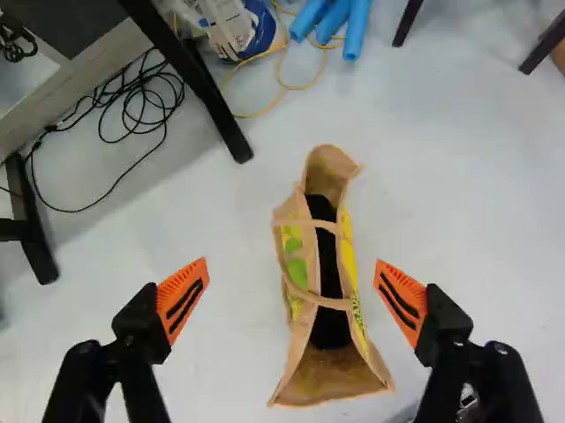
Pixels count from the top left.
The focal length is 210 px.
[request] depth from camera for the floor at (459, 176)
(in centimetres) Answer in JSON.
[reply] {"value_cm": 66.0}
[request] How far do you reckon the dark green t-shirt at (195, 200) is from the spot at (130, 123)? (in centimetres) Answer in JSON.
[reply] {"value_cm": null}
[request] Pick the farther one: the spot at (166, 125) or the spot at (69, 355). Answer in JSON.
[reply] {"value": "spot at (166, 125)"}
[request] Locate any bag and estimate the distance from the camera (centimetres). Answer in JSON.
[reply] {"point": [332, 388], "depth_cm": 37.0}
